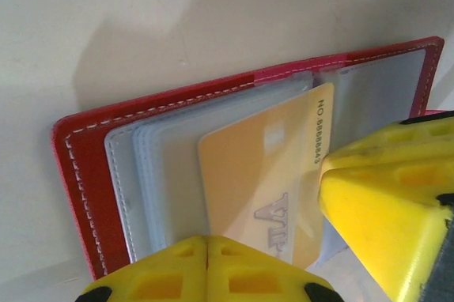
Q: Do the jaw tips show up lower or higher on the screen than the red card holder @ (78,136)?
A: The jaw tips are lower in the photo.
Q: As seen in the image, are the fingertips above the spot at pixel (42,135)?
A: No.
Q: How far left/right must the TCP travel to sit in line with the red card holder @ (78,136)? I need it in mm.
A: The lateral move that lines the hand up with the red card holder @ (78,136) is 31 mm to the left.
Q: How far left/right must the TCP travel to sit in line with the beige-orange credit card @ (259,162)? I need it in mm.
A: The lateral move that lines the hand up with the beige-orange credit card @ (259,162) is 17 mm to the right.
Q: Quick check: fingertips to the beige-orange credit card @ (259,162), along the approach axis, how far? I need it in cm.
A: The remaining forward travel before the fingers are even with the beige-orange credit card @ (259,162) is 1.9 cm.
